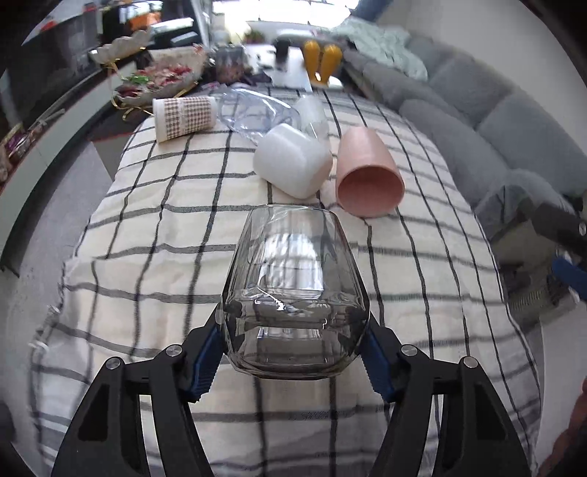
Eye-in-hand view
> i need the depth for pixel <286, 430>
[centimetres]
13.4 centimetres.
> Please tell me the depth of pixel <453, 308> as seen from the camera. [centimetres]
20.2 centimetres.
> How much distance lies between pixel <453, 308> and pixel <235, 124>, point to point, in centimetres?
35.5 centimetres.
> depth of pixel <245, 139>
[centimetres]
29.4 centimetres.
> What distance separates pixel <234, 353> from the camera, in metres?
0.085 metres.
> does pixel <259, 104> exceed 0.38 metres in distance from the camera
Nope.
